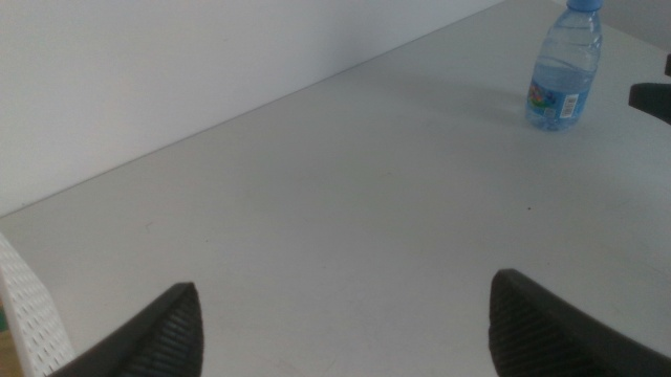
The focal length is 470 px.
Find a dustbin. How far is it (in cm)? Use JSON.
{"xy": [25, 304], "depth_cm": 36.9}
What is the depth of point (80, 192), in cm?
58.3
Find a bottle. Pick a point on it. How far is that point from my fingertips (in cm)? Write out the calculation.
Where the fingertips would meet: at (351, 311), depth ≈ 11.9 cm
Bottle: at (563, 68), depth ≈ 51.1 cm
Forward = object depth − fingertip depth = 51.1 − 11.9 = 39.2 cm
Right of the fingertips ≈ 23.9 cm
Down from the fingertips ≈ -15.9 cm
Straight-line distance = √(forward² + right² + down²) = √(39.2² + 23.9² + (-15.9)²) = 48.6 cm
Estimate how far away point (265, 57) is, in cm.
64.0
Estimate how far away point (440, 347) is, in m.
0.406
